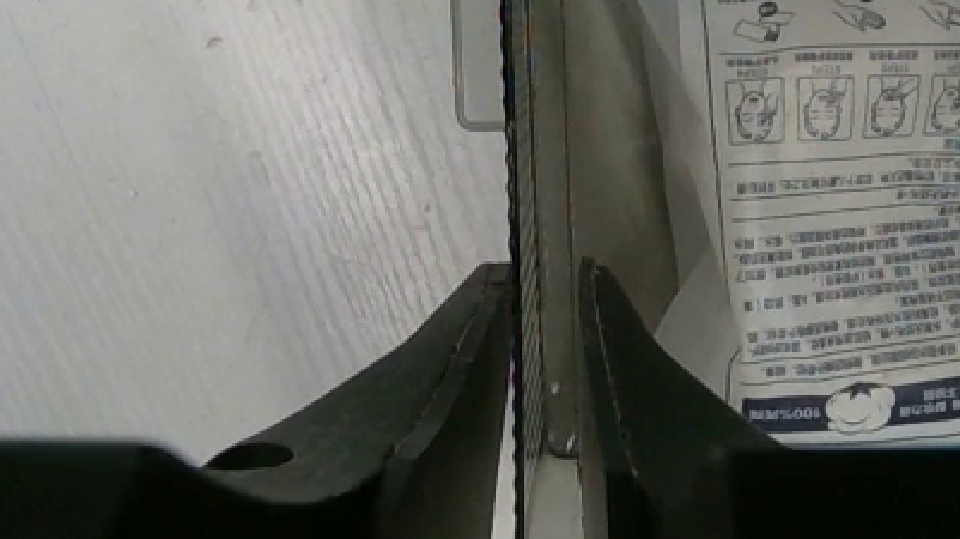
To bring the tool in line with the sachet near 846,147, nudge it right.
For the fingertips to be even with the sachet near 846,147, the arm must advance 2.8 centimetres.
